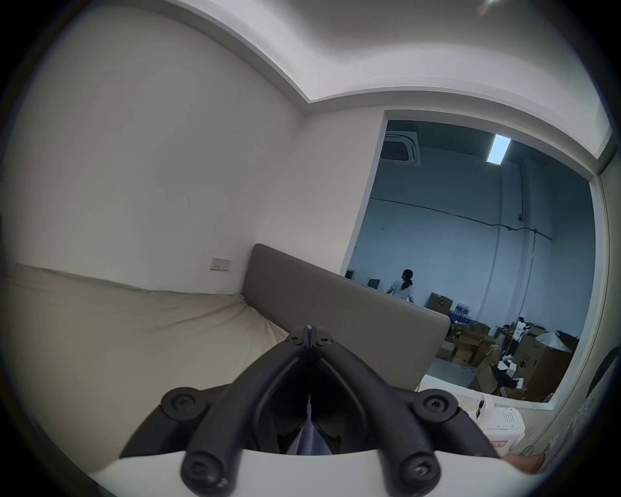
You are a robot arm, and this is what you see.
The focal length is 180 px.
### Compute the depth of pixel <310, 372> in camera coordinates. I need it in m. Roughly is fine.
That's 0.08 m.

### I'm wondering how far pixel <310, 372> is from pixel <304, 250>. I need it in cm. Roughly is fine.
Around 120 cm.

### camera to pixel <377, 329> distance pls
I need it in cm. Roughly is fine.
Roughly 84 cm.

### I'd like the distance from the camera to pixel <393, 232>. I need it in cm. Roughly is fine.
The camera is 501 cm from pixel <393, 232>.

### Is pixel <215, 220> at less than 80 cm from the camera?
no

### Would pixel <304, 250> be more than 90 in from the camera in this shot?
no

